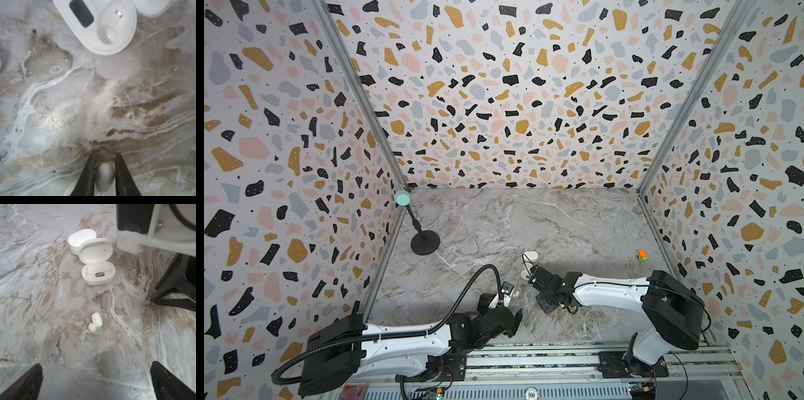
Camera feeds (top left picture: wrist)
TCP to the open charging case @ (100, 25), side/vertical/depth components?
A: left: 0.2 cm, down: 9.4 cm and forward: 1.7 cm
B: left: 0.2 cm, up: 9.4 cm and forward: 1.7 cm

B

